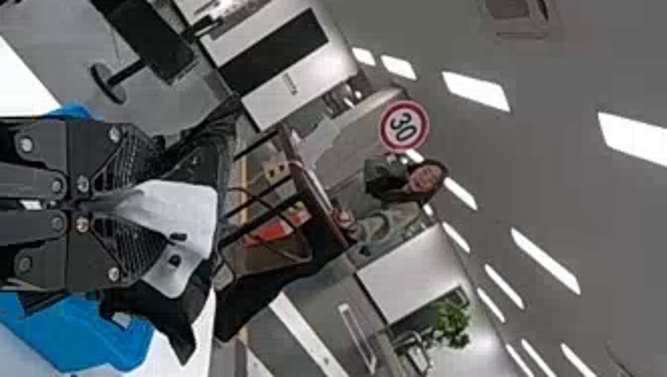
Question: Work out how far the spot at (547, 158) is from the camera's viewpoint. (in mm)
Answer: It's about 3828 mm away.

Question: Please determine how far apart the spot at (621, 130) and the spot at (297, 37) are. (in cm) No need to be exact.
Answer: They're about 532 cm apart.

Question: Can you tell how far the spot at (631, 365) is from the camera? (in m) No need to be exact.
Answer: Roughly 4.44 m.

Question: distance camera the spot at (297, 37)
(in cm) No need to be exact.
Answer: Approximately 707 cm.

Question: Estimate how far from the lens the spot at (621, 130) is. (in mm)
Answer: Its depth is about 2763 mm.

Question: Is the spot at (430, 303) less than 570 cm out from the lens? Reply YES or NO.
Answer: NO.

